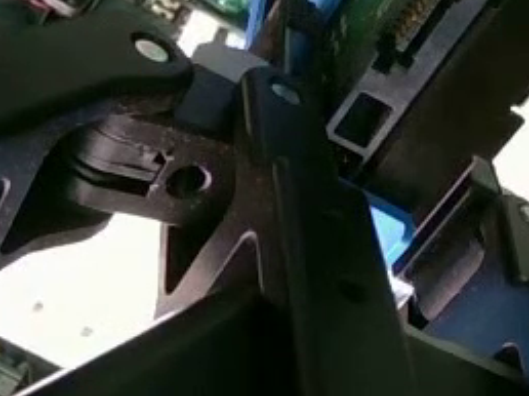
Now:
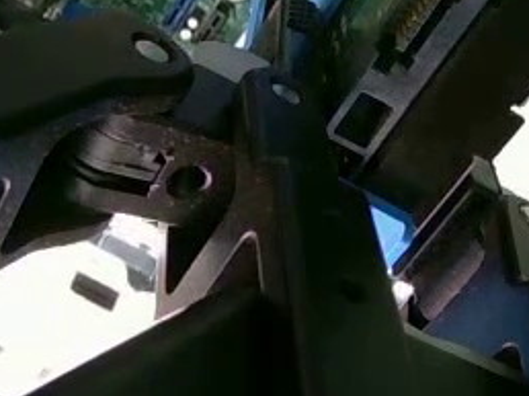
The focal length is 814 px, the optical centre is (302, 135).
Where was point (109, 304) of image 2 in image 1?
hidden
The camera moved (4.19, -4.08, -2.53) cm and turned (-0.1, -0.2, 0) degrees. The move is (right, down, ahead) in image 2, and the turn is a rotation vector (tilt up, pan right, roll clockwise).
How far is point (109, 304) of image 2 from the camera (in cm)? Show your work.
Same point in image 1: hidden, so can't triangulate
Depth by eye ≈ 39.8 cm
